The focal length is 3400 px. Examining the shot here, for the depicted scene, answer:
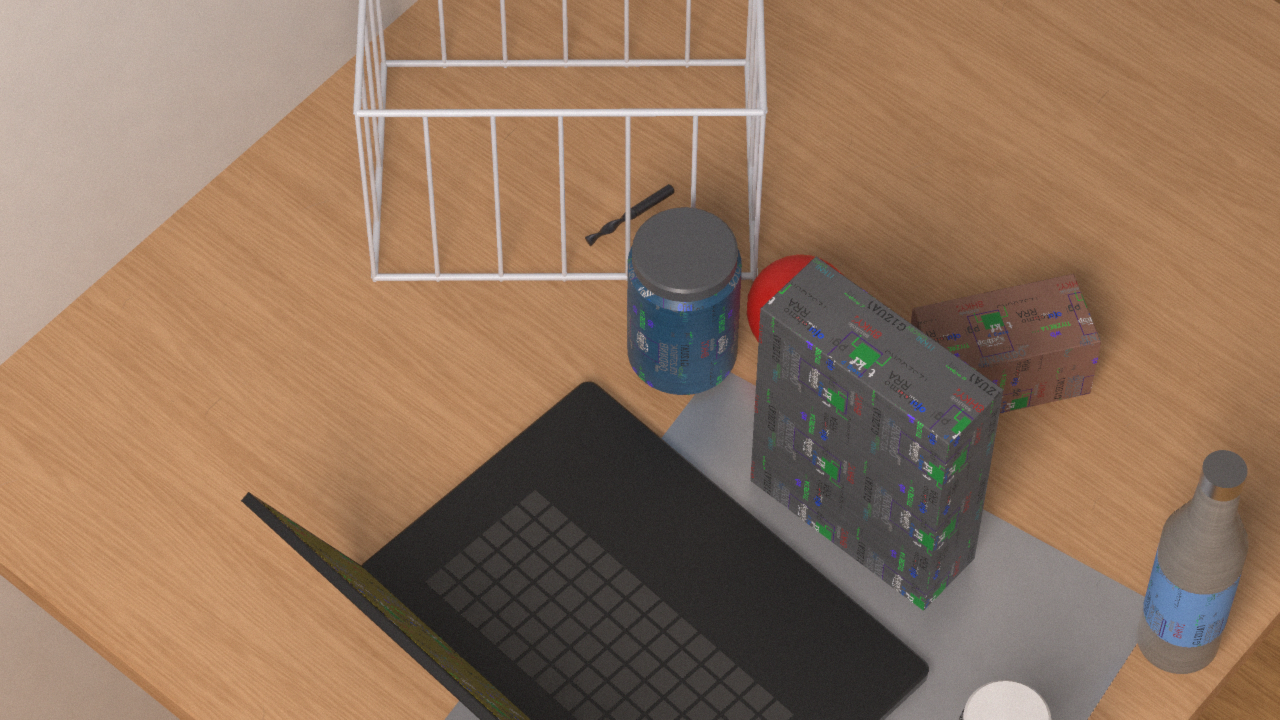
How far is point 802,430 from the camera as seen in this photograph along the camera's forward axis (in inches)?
95.28

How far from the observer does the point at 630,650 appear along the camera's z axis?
2439mm

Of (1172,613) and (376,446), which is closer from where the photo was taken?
(1172,613)

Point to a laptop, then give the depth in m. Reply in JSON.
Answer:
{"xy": [614, 589], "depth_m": 2.468}

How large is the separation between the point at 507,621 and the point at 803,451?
0.806ft

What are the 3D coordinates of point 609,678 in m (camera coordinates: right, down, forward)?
(-0.022, 0.227, 2.428)

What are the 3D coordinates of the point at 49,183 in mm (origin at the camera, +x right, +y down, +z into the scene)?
(-434, -130, 2502)

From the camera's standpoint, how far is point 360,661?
8.041ft

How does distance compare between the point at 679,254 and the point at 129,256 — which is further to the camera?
the point at 129,256

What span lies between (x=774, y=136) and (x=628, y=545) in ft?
1.33

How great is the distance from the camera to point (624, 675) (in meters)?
2.43

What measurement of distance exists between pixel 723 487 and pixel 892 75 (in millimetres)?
417

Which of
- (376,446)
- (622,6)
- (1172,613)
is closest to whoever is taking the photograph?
(1172,613)

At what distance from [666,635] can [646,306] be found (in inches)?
9.50

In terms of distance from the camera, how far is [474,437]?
100.67 inches

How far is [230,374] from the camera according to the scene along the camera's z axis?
258.8 centimetres

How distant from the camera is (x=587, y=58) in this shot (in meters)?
2.76

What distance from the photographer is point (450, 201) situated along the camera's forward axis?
267.9 centimetres
